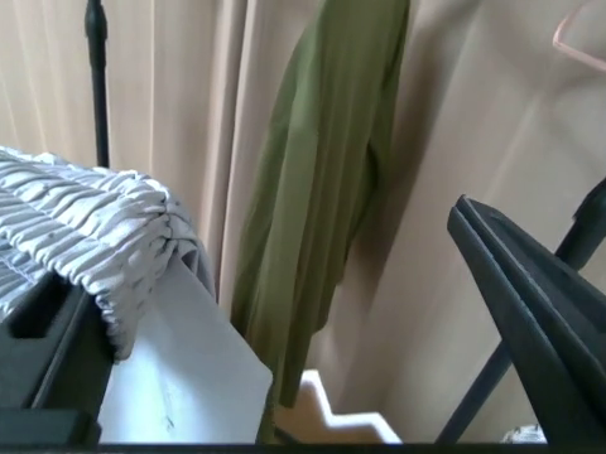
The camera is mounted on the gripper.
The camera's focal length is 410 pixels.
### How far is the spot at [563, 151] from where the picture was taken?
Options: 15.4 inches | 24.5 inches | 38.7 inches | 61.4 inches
24.5 inches

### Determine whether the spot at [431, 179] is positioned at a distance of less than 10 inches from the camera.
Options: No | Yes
No

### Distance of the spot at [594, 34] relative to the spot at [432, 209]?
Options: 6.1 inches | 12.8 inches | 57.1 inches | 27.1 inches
12.8 inches

